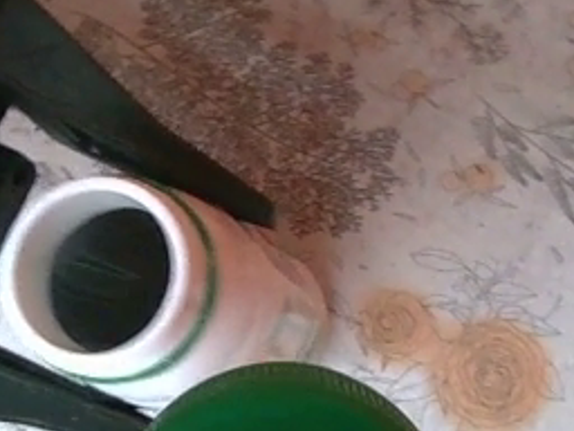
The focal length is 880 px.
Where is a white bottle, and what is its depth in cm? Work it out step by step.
Pixel: (238, 306)
Opposite edges: (117, 397), (199, 202)
Span in pixels = √((199 − 117)² + (397 − 202)²) = 212 px
Real span ≈ 4.1 cm
Distance = focal length × real span ÷ span in pixels = 880 × 4.1 ÷ 212 = 17.0 cm
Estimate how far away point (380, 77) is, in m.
0.361
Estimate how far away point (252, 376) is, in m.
0.095
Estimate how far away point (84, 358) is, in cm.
15.6
